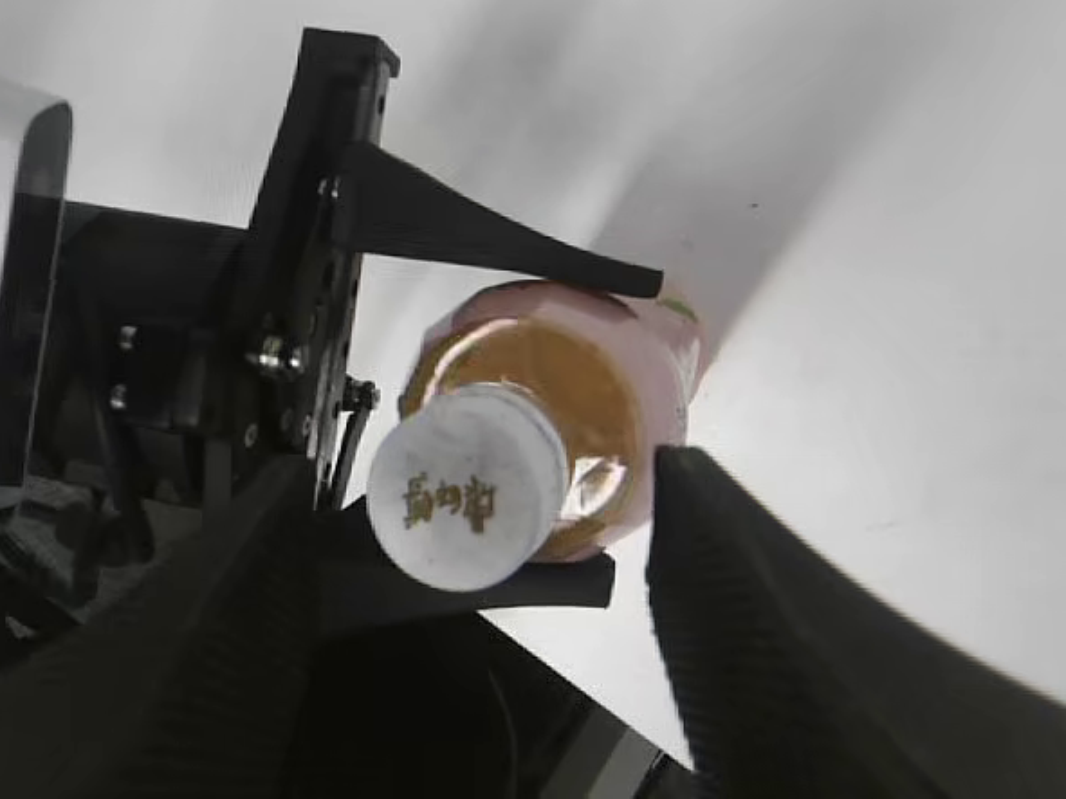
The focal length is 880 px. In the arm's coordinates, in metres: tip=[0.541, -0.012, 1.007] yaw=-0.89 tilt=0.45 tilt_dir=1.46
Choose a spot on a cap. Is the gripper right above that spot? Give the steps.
Cap: at (466, 505)
Spot straight below the gripper: (511, 491)
Offset right in the image ≈ -0.007 m
Offset up in the image ≈ -0.004 m
Image right, in the arm's axes = (cos(yaw), sin(yaw)) = (cos(-0.89), sin(-0.89)) = (0.629, -0.777)
Image up, in the arm's axes = (-sin(yaw), cos(yaw)) = (0.777, 0.629)
Move = offset right * image right + offset up * image up = -0.007 * (0.629, -0.777) + (-0.004) * (0.777, 0.629) = (-0.008, 0.003) m
Target = tip + move = (0.541, -0.012) + (-0.008, 0.003) = (0.533, -0.009) m
Length of the move = sqrt((-0.008)^2 + 0.003^2) = 0.009 m
Lined up (within 0.02 m)? 0.009 < 0.02, so yes
